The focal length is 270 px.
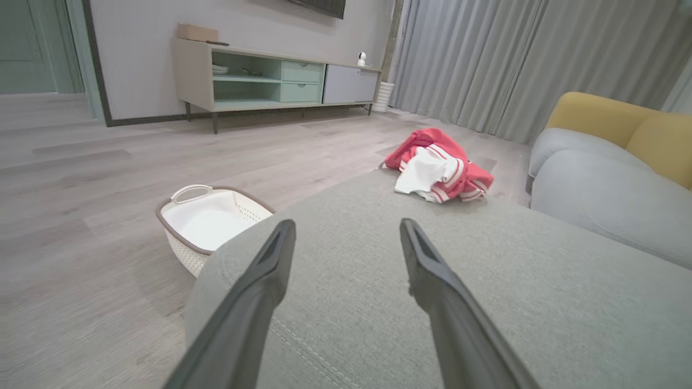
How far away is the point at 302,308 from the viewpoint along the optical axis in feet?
0.81

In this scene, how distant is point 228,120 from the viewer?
2019 millimetres

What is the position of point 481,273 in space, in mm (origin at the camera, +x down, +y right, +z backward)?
(75, 151, -294)

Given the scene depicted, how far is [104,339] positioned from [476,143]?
3068 mm

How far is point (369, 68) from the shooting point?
2.71m

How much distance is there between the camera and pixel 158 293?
64.2 cm

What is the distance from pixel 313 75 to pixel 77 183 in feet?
5.59

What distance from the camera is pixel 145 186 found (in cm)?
103.7

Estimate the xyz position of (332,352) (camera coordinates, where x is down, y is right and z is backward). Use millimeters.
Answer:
(122, -12, -219)

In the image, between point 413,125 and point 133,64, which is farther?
point 413,125

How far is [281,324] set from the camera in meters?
0.24

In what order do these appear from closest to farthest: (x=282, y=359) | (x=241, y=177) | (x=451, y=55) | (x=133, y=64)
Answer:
(x=282, y=359)
(x=241, y=177)
(x=133, y=64)
(x=451, y=55)

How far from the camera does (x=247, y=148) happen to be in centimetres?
156.7

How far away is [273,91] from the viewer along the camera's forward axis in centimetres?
197.8

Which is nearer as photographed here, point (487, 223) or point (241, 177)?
point (487, 223)

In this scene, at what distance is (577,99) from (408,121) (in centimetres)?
160.2

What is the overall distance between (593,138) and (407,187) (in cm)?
243.0

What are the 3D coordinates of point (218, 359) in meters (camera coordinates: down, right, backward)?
(0.034, -0.028, -0.057)

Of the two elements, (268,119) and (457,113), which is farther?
(457,113)

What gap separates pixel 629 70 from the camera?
255.6cm

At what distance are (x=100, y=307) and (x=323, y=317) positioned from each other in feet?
2.15

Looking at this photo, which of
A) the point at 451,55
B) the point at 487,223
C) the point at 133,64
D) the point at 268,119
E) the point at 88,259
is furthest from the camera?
the point at 451,55

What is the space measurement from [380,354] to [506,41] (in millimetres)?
4013
